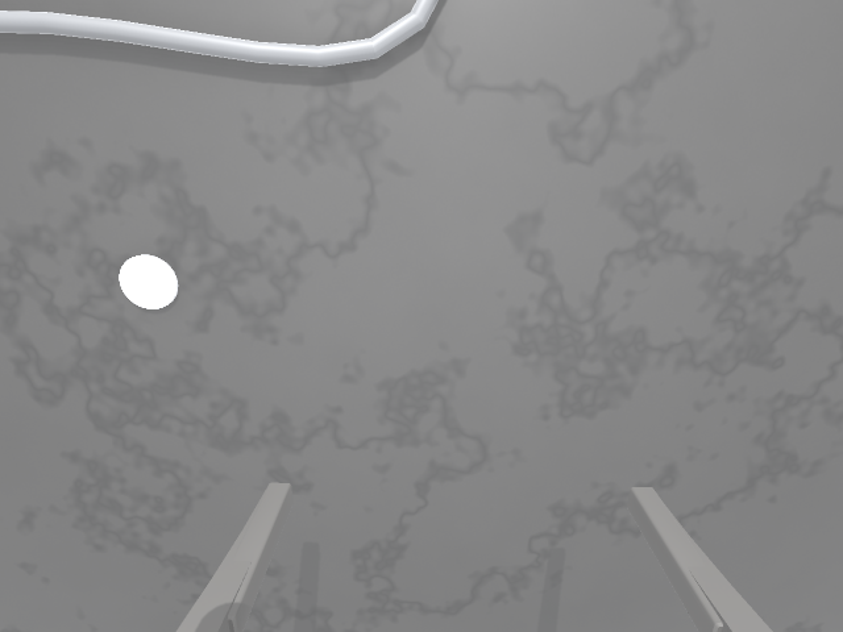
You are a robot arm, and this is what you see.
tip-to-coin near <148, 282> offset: Left: 11.4 cm, then up: 5.3 cm, then forward: 4.9 cm.
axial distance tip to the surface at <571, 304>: 5.5 cm.
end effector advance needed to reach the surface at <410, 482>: 5.2 cm.
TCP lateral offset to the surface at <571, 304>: Right: 4.6 cm.
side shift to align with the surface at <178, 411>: Left: 11.4 cm.
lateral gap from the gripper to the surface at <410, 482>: Left: 1.7 cm.
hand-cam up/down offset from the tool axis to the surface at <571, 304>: Up: 4.3 cm.
